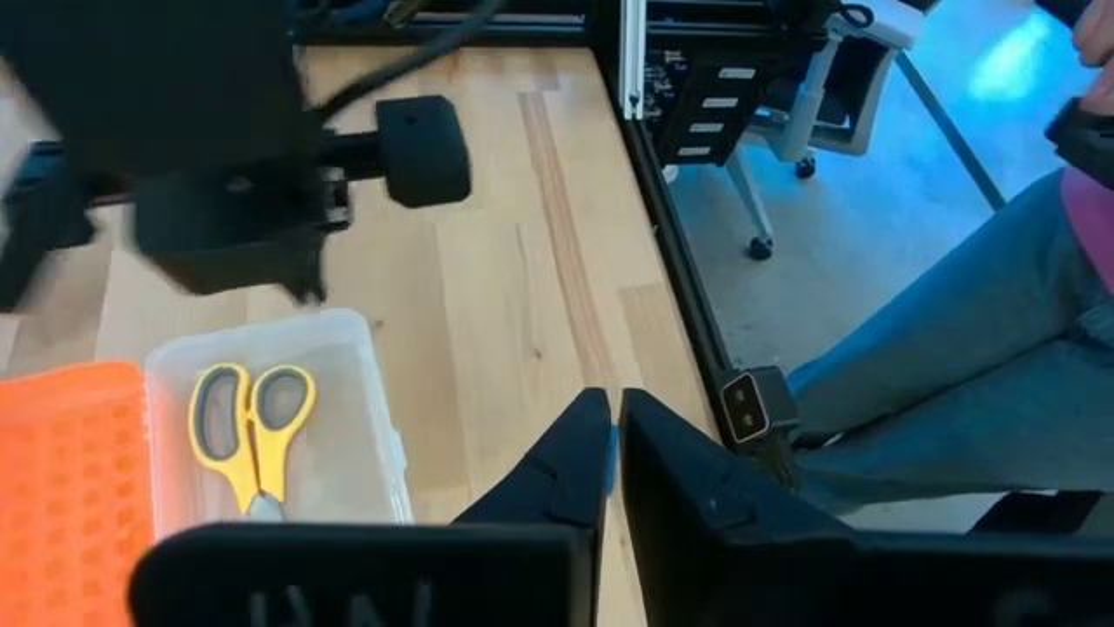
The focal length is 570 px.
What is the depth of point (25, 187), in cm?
21.7
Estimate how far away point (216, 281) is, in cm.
20.0
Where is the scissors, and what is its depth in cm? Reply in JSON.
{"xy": [249, 415], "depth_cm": 36.2}
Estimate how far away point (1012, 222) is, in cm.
70.3
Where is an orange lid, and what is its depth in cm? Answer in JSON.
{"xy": [75, 467], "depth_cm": 33.4}
